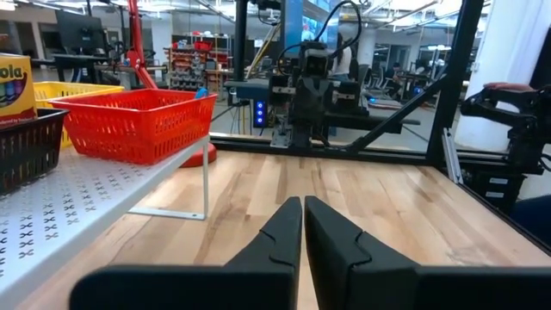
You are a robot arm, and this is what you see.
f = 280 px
the box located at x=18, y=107 distance from fingertips	23 cm.
